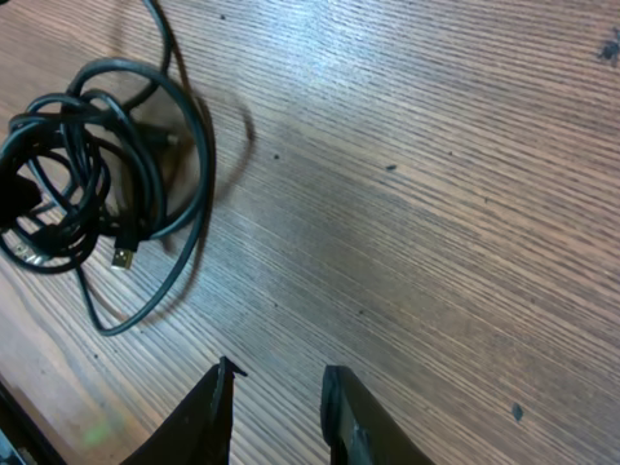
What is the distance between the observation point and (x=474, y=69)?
0.566 feet

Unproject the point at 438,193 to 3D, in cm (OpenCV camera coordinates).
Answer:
(5.5, -1.7, 18.5)

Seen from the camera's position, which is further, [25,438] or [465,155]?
[25,438]

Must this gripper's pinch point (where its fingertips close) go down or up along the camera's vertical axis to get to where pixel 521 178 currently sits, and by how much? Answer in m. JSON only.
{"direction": "up", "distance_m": 0.056}

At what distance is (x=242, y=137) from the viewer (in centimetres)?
23.1

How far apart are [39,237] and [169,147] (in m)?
0.093

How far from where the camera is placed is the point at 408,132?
7.40 inches

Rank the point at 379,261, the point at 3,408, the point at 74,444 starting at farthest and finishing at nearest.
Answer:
the point at 3,408
the point at 74,444
the point at 379,261

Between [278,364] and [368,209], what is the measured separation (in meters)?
0.104

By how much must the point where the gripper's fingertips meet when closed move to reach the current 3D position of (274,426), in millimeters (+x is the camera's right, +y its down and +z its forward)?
(-15, 79, 149)

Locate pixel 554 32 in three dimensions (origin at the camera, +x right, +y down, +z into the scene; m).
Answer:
(0.090, -0.074, 0.159)

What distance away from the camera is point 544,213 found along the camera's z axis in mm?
167

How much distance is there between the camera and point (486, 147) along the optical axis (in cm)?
17.4

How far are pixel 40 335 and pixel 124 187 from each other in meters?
0.193

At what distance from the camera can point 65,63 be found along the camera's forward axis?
11.83 inches

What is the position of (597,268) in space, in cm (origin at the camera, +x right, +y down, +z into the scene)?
(10.6, 1.3, 16.1)

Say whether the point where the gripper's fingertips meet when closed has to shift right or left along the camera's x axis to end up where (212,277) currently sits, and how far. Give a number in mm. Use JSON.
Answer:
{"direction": "left", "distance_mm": 53}

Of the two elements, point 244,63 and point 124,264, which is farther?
point 124,264

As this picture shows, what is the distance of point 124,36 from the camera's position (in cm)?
26.7

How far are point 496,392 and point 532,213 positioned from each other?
7.7cm

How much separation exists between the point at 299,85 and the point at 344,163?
4.7 cm

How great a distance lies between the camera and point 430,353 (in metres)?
0.195

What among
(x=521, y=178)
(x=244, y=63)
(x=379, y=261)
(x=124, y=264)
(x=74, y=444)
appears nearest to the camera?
(x=521, y=178)

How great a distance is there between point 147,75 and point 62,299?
207 millimetres

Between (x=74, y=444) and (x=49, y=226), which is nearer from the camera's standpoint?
(x=49, y=226)

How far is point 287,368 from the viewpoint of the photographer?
9.22 inches

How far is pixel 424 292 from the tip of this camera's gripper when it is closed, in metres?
0.114
